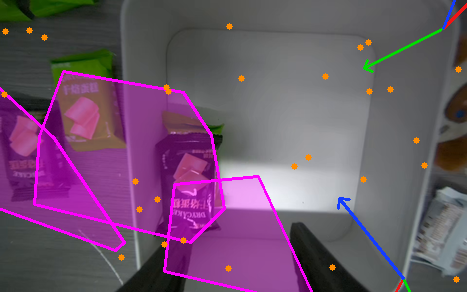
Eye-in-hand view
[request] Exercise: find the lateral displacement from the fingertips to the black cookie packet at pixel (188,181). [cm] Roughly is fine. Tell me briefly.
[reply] Looks like 3 centimetres left.
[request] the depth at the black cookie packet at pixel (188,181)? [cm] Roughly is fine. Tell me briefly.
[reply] That's 12 centimetres.
